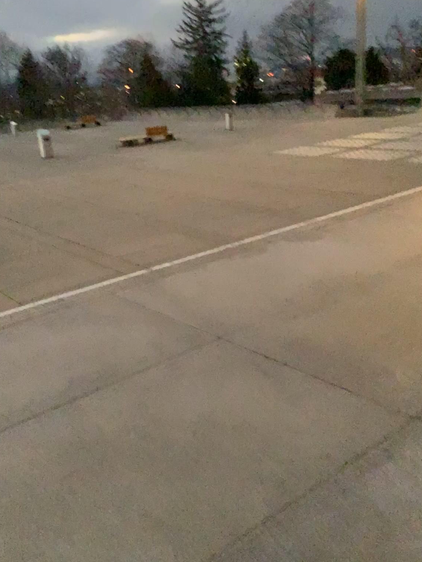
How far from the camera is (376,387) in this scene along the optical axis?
311 centimetres

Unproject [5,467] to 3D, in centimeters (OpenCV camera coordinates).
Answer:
(-94, 85, 267)

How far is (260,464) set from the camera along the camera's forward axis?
8.40ft

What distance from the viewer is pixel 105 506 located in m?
2.37

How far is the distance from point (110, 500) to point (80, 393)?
38.9 inches

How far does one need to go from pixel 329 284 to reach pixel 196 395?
1.91 metres

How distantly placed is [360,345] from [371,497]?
140 centimetres

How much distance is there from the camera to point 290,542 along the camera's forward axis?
2125 millimetres

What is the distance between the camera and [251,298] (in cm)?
455

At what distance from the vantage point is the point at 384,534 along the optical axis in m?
2.13

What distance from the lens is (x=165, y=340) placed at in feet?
12.8

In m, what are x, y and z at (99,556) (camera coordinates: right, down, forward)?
(-0.40, 0.99, 2.12)

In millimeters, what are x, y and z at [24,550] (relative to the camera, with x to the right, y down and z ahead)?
(-691, 1001, 2177)

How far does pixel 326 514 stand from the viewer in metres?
2.24

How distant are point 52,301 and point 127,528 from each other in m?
2.88

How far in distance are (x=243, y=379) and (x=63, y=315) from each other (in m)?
1.79

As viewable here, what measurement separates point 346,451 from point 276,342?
1.21 meters

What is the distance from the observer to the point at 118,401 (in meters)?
3.18
